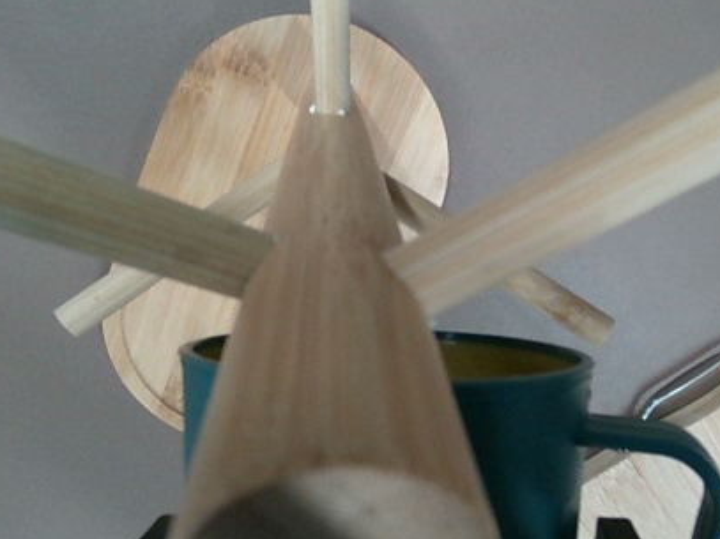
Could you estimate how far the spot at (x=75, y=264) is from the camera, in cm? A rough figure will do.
34 cm
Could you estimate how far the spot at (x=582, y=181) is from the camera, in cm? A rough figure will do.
7 cm
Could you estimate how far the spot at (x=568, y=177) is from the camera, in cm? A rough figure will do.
8 cm
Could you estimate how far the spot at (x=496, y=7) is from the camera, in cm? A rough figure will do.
31 cm
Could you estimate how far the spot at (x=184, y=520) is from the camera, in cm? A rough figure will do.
6 cm
